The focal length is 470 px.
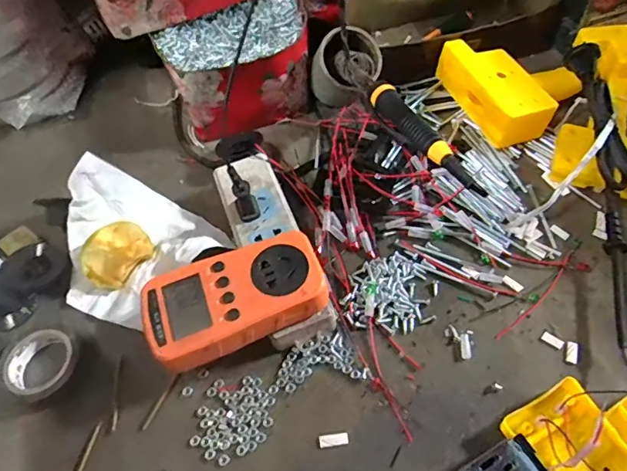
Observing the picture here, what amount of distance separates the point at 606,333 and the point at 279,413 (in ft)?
0.85

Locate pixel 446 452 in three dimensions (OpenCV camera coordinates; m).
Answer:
(0.093, 0.151, 0.321)

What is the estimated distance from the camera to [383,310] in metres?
0.38

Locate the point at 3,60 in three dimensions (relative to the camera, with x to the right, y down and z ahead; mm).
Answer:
(-326, -184, 502)

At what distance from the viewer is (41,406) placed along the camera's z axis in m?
0.36

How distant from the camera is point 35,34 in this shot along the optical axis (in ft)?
1.65

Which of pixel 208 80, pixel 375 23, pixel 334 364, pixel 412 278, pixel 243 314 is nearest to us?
pixel 243 314

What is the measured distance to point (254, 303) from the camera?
32.6 centimetres

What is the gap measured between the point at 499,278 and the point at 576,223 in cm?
10.1

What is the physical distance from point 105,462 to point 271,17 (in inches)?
17.47

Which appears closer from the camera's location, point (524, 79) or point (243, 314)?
point (243, 314)

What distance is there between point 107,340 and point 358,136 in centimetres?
30.3

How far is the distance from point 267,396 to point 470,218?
0.774ft

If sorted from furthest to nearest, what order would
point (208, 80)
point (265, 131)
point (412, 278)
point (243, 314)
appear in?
point (265, 131), point (208, 80), point (412, 278), point (243, 314)

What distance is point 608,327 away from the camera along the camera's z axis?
357 mm

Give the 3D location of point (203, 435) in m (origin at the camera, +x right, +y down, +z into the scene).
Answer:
(-0.080, 0.145, 0.342)

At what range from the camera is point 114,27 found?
18.38 inches

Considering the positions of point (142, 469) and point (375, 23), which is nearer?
point (142, 469)

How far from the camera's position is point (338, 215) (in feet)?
1.42

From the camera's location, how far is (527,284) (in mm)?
389

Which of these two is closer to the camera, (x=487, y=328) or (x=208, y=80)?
(x=487, y=328)

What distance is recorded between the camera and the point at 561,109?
1.632ft

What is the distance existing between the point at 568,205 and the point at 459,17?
12.77 inches
